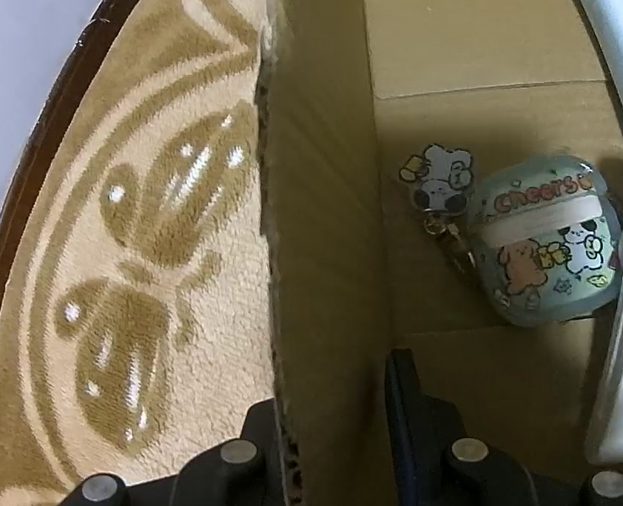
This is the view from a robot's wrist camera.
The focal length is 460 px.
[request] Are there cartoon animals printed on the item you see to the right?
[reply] Yes, cartoon animals are printed on it.
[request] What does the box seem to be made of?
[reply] Brown cardboard
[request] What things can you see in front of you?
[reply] Box, printed case with charm, patterned fabric, gripper
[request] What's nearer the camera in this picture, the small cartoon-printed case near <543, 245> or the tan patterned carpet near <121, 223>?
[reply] The small cartoon-printed case
